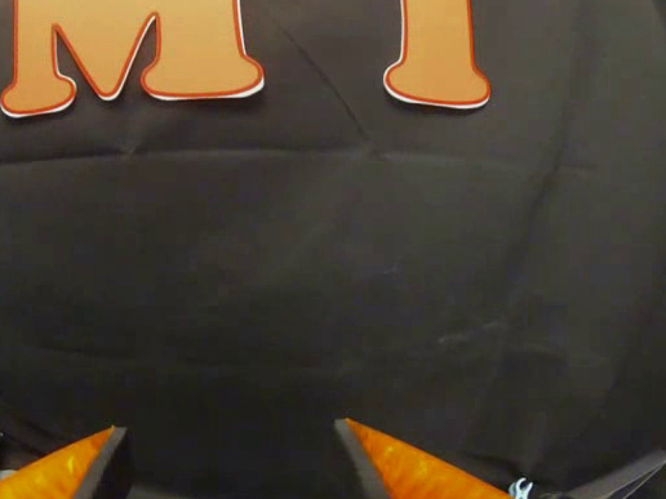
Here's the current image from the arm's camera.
<question>camera to pixel (500, 40) distance pls
Measure in m. Round it. Just the number.</question>
<answer>0.52</answer>
<question>How much distance lies between pixel (248, 419) and pixel (158, 228), point to point? Measure in m. Round it. Just the number.</question>
<answer>0.44</answer>
<question>Checking: how far is pixel (248, 419) from my camera right now? Measure in m. Round it. Just the number.</question>
<answer>0.72</answer>
<question>Between pixel (239, 96) and pixel (195, 346), how much farther out is the latter? Measure in m. Round it. Just the number.</question>
<answer>0.14</answer>
<question>Quick sanity check: pixel (74, 225) more than 0.8 m out from the camera?</question>
<answer>no</answer>
<question>Estimate the distance between the camera and pixel (158, 228). Measure in m. Round it. Just the number.</question>
<answer>0.55</answer>
<question>What's the z-distance of pixel (22, 209) from the camera? Measure in m. Round it. Just the number.</question>
<answer>0.51</answer>
